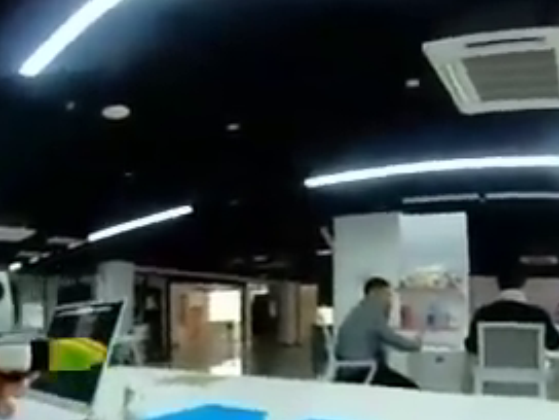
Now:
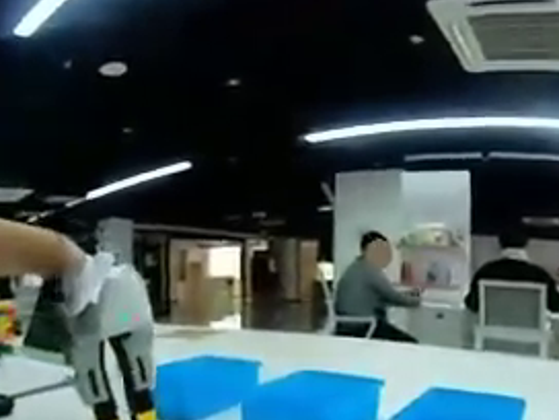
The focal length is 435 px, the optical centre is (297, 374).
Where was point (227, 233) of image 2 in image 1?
[227, 277]
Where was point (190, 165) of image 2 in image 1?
[191, 209]
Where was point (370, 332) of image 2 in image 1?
[371, 377]
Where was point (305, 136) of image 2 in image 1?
[304, 181]
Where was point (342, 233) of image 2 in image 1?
[341, 277]
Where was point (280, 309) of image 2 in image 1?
[280, 354]
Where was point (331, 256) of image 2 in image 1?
[331, 300]
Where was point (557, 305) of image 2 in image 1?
[556, 343]
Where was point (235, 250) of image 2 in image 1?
[235, 293]
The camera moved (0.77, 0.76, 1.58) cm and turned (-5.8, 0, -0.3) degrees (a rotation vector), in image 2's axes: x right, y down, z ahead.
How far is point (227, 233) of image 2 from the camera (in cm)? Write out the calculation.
In image 1: (227, 277)
Lens distortion: too large to triangulate
Estimated depth ≈ 448.2 cm
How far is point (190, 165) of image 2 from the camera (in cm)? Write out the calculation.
In image 1: (191, 209)
Lens distortion: too large to triangulate
Estimated depth ≈ 433.0 cm
